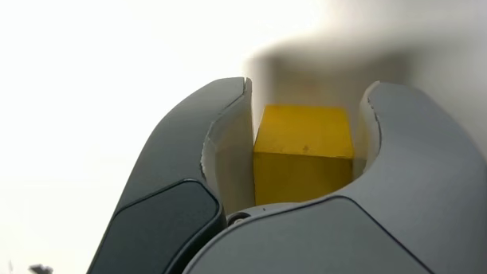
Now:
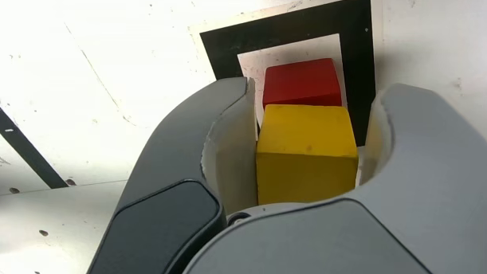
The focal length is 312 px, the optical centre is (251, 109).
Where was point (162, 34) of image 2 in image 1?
hidden
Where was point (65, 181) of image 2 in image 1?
out of view
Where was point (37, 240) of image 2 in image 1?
out of view
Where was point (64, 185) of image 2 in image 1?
out of view
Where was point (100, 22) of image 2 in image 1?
hidden
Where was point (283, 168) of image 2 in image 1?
moved
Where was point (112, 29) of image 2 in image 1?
hidden
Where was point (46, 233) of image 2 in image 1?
out of view
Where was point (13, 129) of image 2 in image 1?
out of view
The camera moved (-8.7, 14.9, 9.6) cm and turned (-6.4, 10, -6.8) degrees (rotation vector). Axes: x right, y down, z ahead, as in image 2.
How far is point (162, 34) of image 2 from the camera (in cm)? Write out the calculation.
Match in image 1: hidden, so can't triangulate
Depth ~ 18.7 cm
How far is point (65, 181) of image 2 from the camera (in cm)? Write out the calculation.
Match in image 1: out of view, so can't triangulate
Depth ~ 27.6 cm
